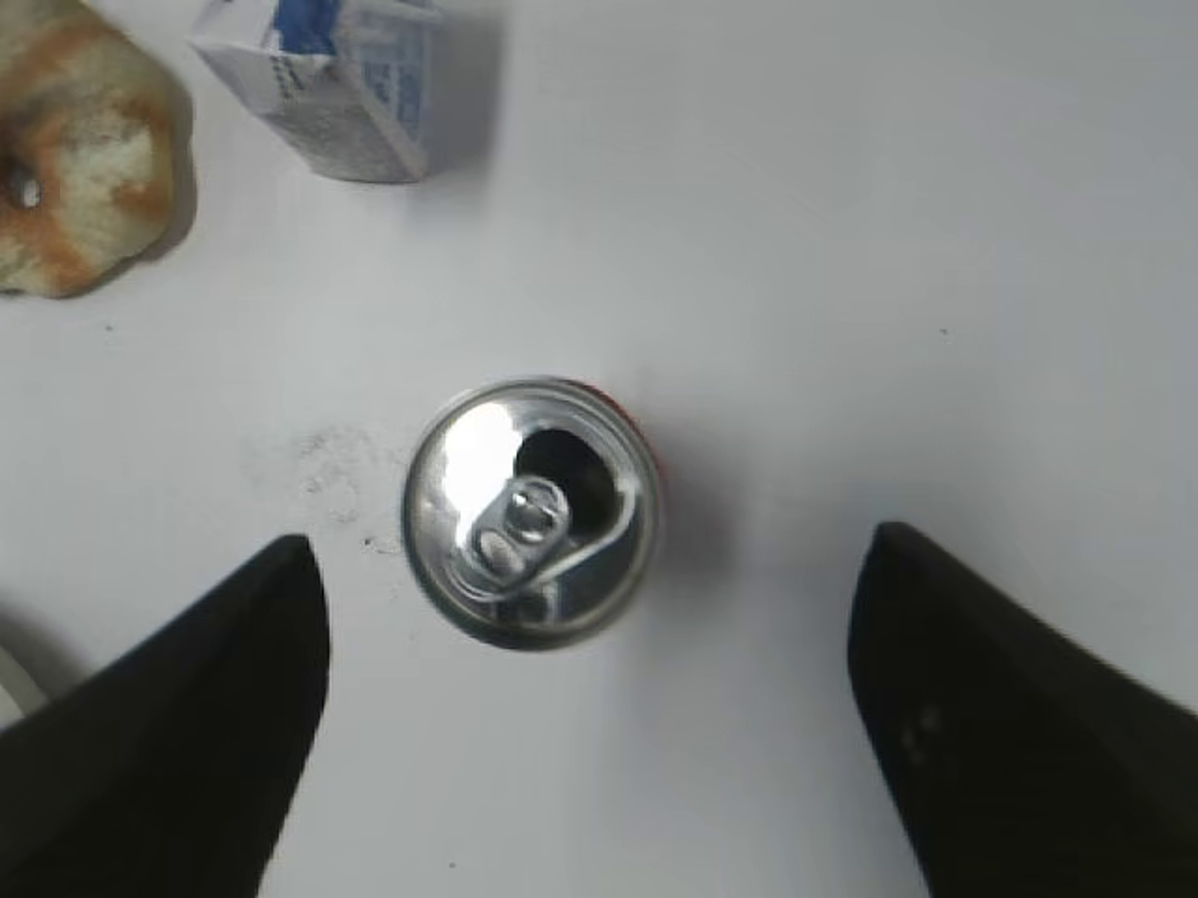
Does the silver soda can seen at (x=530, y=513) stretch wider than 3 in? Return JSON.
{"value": false}
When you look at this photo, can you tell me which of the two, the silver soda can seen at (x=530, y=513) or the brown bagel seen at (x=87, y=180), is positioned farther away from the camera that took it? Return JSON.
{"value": "brown bagel"}
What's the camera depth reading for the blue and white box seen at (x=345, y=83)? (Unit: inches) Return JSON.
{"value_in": 8.9}
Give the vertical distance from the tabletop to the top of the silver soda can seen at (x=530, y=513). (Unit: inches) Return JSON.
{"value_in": 5.6}
